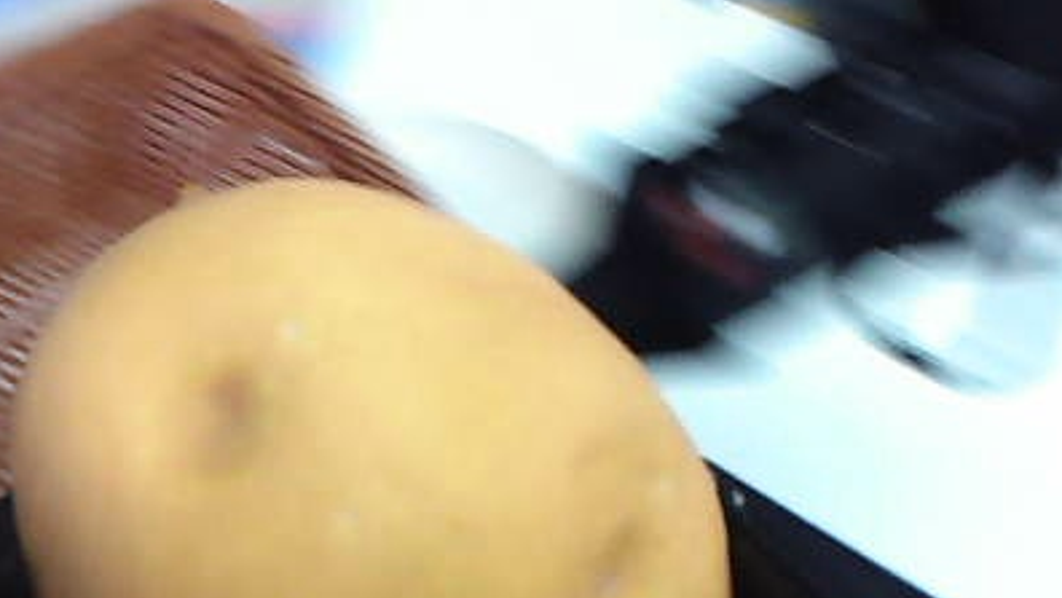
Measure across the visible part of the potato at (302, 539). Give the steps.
Real size: about 5.9 cm
Endpoints: (22, 539), (725, 539)
Apparent size = 725 - 22 = 703 px
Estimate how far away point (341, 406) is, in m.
0.087
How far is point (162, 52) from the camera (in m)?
0.403
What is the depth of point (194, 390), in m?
0.090
